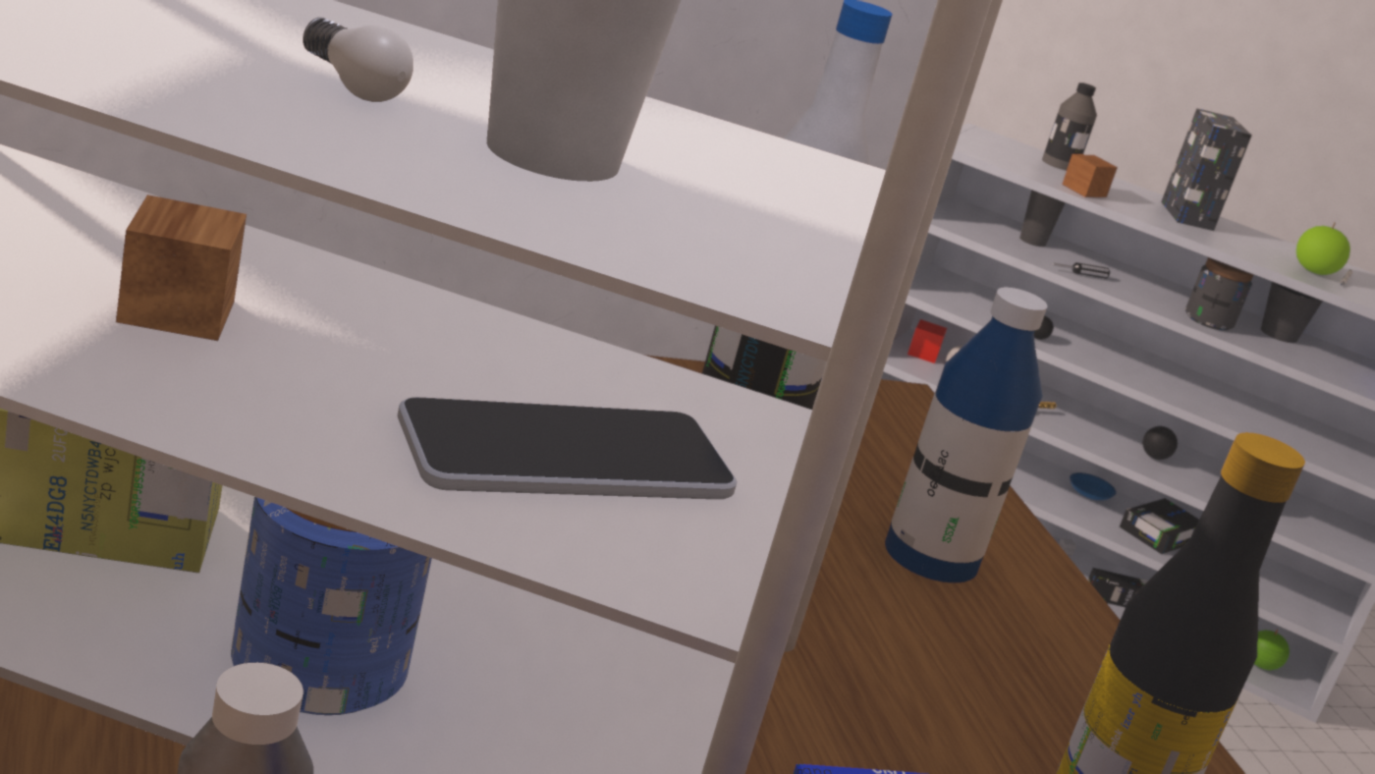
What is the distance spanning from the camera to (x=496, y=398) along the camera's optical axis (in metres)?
0.80

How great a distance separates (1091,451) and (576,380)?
2092 mm

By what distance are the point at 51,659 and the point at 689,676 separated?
30.7cm

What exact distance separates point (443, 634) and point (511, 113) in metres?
0.29

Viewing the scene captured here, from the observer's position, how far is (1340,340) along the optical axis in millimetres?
2754

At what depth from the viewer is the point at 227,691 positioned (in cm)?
59.8

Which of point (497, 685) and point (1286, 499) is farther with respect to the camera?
point (497, 685)

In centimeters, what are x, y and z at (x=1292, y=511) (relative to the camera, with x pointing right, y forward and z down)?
(98.8, 277.9, 20.3)

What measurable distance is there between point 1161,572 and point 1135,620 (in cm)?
2.4

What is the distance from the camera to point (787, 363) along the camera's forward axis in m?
1.06

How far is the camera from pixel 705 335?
4.668 ft

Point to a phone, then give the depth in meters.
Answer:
(562,450), 0.753 meters

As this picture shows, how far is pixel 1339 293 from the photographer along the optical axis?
8.395 feet

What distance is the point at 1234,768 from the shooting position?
0.93m

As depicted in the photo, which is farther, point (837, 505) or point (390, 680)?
point (837, 505)

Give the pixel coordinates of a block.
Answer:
[180, 267]

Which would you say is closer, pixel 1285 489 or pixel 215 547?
pixel 1285 489

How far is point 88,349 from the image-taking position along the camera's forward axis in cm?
74.9

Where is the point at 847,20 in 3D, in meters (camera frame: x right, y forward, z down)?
(0.094, 0.999, -0.215)
